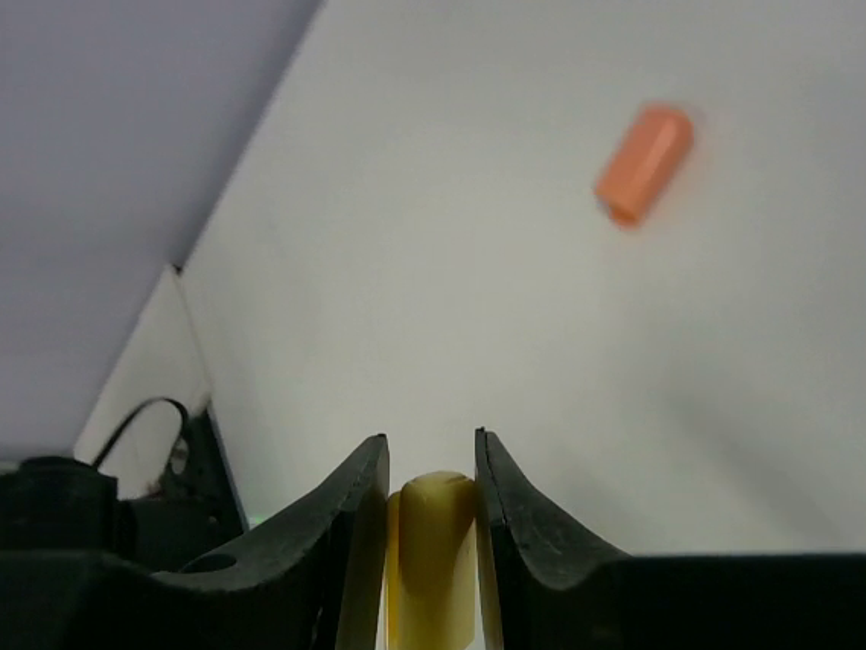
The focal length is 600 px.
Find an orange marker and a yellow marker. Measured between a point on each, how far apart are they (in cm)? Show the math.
Orange marker: pixel (655, 145), depth ~ 21.3 cm
Yellow marker: pixel (431, 551), depth ~ 12.4 cm
Offset in the image plane ~ 14.0 cm
Depth offset = 21.3 - 12.4 = 8.9 cm
Total distance = sqrt(offset in the image plane**2 + depth offset**2) = sqrt(14.0**2 + 8.9**2) = 16.6 cm
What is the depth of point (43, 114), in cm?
45.0
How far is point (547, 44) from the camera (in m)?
0.278
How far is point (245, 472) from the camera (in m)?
0.416
